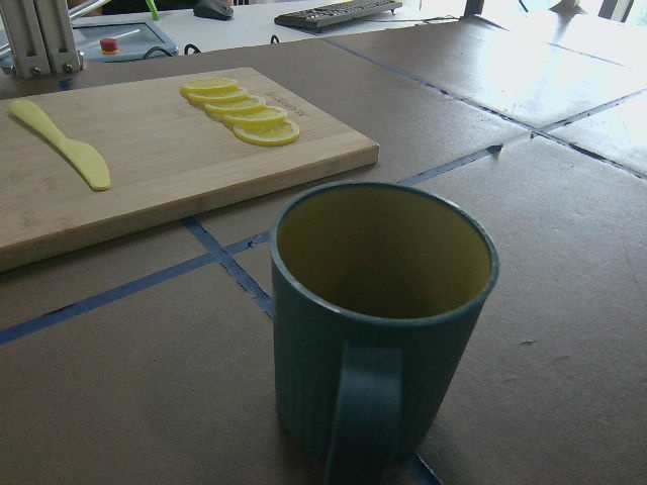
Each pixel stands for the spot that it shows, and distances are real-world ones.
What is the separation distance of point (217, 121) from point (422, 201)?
11.40 inches

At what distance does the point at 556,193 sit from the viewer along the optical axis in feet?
1.343

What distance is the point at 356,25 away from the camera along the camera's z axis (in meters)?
1.340

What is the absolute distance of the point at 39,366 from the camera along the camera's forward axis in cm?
22.7

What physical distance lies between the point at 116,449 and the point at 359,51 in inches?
26.25

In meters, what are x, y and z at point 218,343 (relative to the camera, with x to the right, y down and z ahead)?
(-0.055, 0.051, 0.247)

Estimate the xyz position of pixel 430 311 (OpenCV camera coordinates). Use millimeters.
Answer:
(48, 30, 212)

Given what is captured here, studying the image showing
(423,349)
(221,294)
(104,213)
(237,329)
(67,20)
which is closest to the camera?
(423,349)

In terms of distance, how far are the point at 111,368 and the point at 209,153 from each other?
0.204 metres

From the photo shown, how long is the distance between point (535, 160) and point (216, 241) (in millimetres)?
325

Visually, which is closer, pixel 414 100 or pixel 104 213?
pixel 104 213

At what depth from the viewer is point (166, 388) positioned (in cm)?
22.3

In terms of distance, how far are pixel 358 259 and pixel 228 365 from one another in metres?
0.085

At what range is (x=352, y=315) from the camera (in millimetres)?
138

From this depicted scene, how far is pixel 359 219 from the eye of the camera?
0.672 feet

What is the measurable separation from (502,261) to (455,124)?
23.9cm

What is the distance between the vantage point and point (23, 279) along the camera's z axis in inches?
10.73

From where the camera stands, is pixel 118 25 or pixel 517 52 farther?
pixel 118 25

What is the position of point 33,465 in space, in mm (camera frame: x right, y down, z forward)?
(-117, 89, 189)

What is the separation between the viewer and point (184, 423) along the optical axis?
209 millimetres

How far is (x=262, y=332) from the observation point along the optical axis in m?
0.255

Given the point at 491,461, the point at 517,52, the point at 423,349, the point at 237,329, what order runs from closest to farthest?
the point at 423,349 < the point at 491,461 < the point at 237,329 < the point at 517,52

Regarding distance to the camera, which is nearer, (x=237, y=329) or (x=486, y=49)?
(x=237, y=329)
